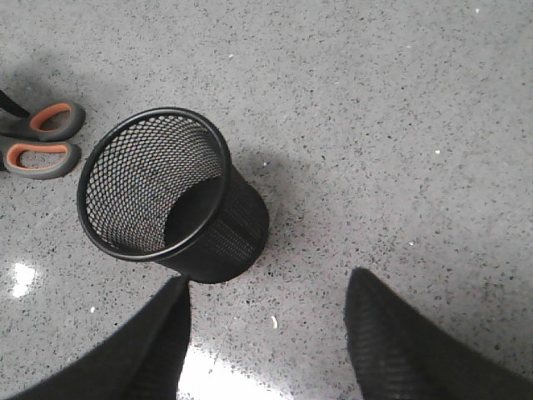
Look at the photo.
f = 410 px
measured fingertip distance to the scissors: 35.8 centimetres
